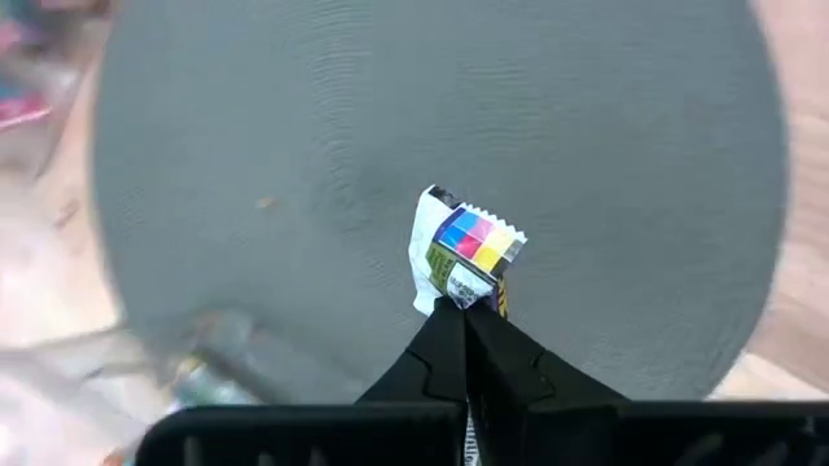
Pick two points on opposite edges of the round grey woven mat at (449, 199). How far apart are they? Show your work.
Physical span ≈ 37.2 cm
Endpoints: (97, 199), (784, 199)
Apparent span = 784 - 97 = 687 px
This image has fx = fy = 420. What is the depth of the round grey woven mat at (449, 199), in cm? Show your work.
Distance = focal length * physical span / apparent span = 420 * 37.2 / 687 = 22.7 cm
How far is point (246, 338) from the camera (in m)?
0.251
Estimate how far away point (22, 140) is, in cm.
28.8
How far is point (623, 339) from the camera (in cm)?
18.9
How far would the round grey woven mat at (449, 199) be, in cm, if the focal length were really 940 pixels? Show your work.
Distance = focal length * physical span / apparent span = 940 * 37.2 / 687 = 50.9 cm
